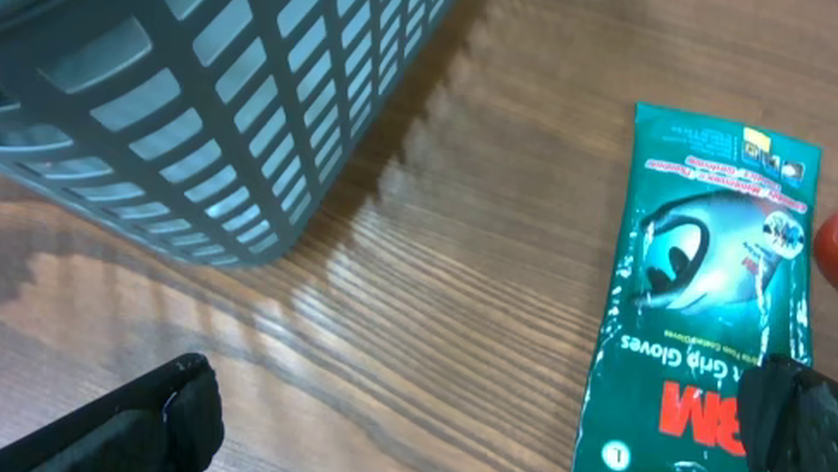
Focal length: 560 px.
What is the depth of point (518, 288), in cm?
37.0
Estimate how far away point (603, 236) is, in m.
0.390
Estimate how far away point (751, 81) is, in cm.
46.2
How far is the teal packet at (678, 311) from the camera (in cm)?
35.4
